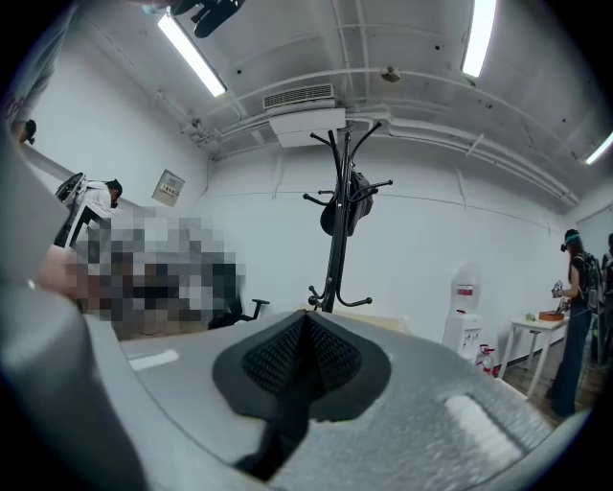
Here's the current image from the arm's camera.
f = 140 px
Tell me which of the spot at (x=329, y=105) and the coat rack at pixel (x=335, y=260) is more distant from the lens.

spot at (x=329, y=105)

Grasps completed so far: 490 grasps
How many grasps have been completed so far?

490 grasps

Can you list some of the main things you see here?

Coat rack, water dispenser, people, white table, ceiling lights, gripper

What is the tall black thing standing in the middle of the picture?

It is a coat rack with several curved hooks.

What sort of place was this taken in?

It was taken in an indoor room with white walls and exposed pipes along the ceiling.

